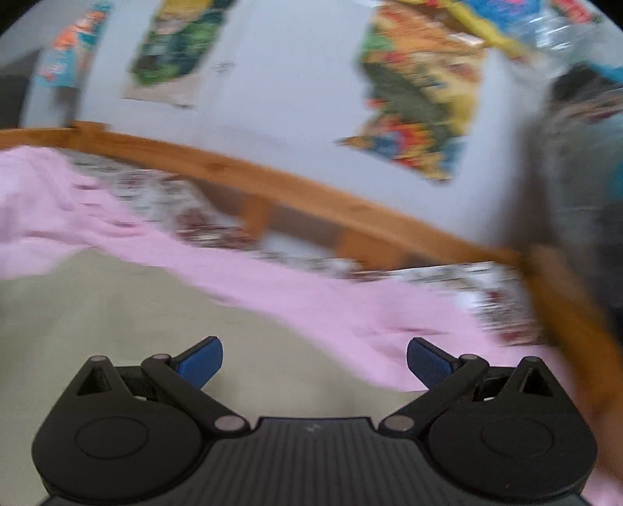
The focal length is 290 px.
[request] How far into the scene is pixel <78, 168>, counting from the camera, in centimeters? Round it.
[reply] 38
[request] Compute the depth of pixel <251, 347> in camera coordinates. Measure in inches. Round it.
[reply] 10
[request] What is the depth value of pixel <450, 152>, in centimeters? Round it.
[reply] 51
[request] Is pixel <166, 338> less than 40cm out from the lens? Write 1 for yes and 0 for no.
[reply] 1
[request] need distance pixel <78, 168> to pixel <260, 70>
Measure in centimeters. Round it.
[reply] 42
